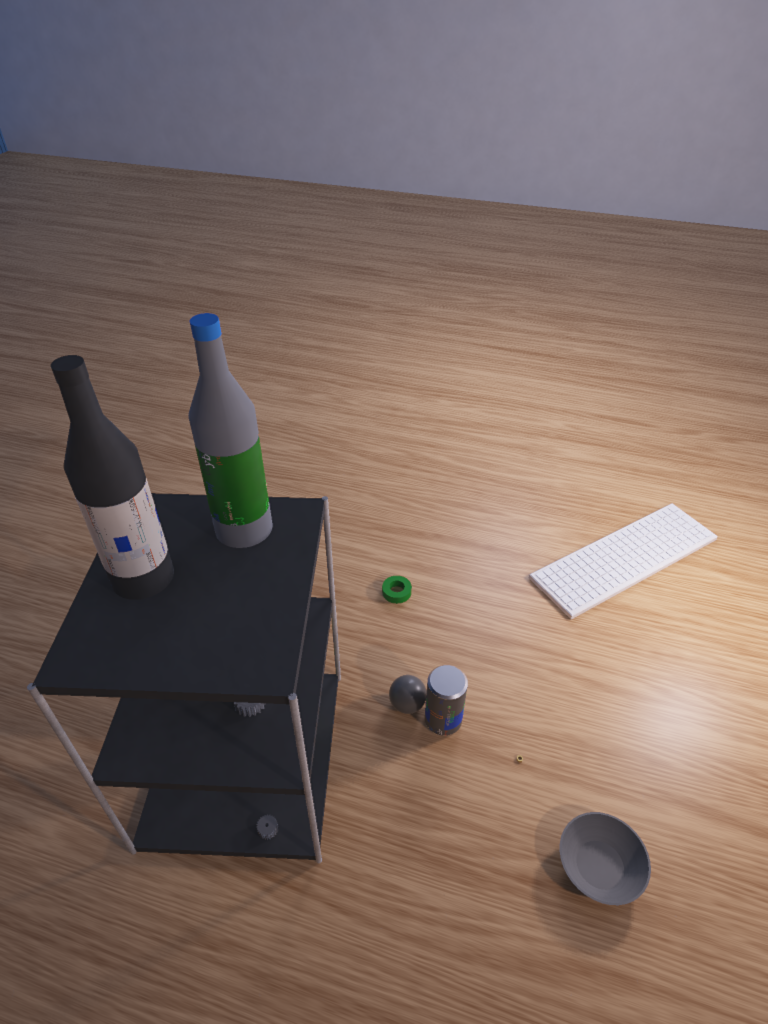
Prompt: Looking at the can at pixel (445, 699), how wide is it?
A: 12 cm
B: 23 cm
C: 3 cm
D: 6 cm
Response: D: 6 cm

Prompt: Which one is less deep in the scene, the keyboard or the can at pixel (445, 699)?
A: the can
B: the keyboard
Response: A: the can

Prompt: From this photo, how wide is the bottle at pixel (227, 443)?
A: 7 cm
B: 4 cm
Response: A: 7 cm

